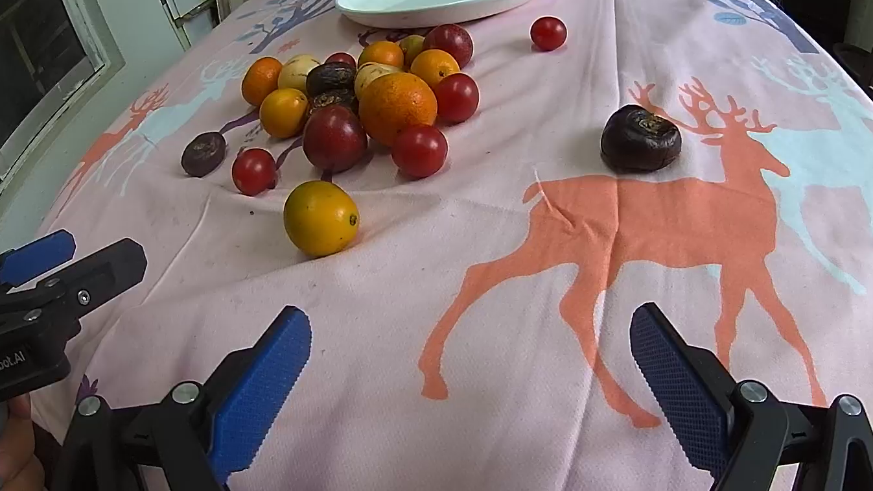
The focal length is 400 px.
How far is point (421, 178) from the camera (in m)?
0.222
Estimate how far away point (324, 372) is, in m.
0.145
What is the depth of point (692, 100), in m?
0.238
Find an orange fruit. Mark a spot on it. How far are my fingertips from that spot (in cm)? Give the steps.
Where the fingertips would meet: at (476, 306), depth ~ 12.9 cm
Orange fruit: at (396, 100), depth ~ 21.7 cm
Forward = object depth - fingertip depth = 21.7 - 12.9 = 8.8 cm
Right of the fingertips ~ -4.4 cm
Down from the fingertips ~ -9.0 cm
Total distance = sqrt(forward**2 + right**2 + down**2) = sqrt(8.8**2 + (-4.4)**2 + (-9.0)**2) = 13.3 cm
